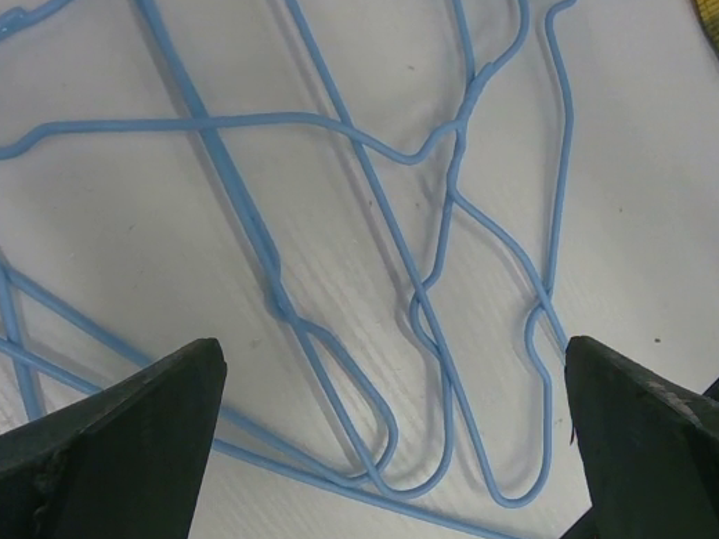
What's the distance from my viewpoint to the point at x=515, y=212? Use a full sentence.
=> The point at x=515, y=212 has a depth from the camera of 26.1 cm.
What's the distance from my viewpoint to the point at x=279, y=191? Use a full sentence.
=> The point at x=279, y=191 has a depth from the camera of 22.7 cm.
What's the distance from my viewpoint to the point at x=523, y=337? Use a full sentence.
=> The point at x=523, y=337 has a depth from the camera of 25.9 cm.
